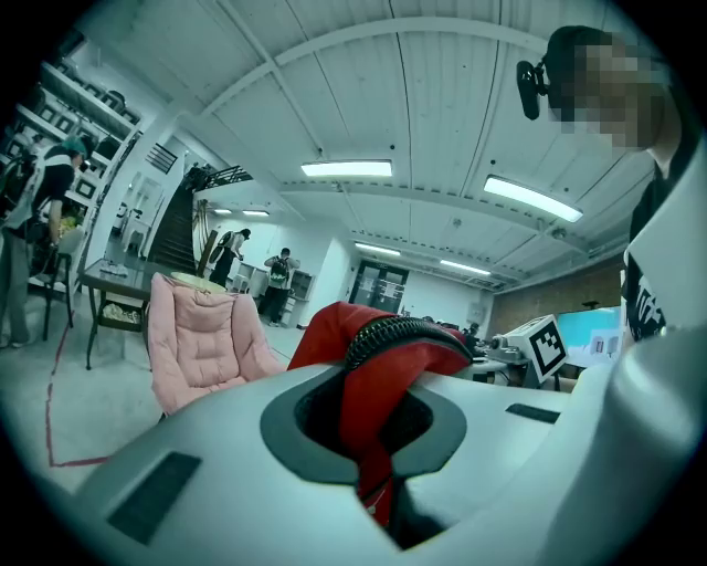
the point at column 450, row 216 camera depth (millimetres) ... 2633
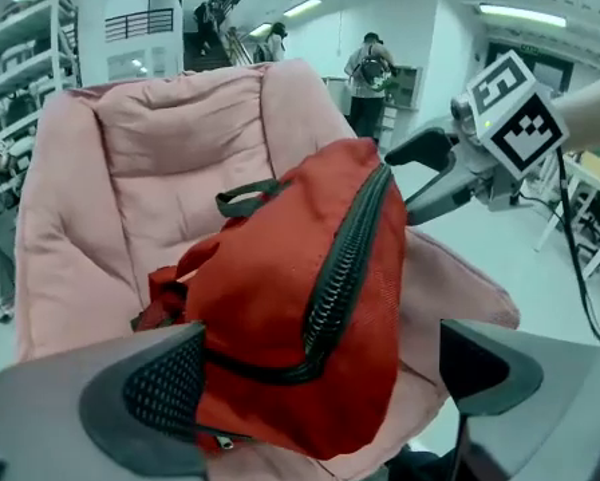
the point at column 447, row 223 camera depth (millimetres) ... 1430
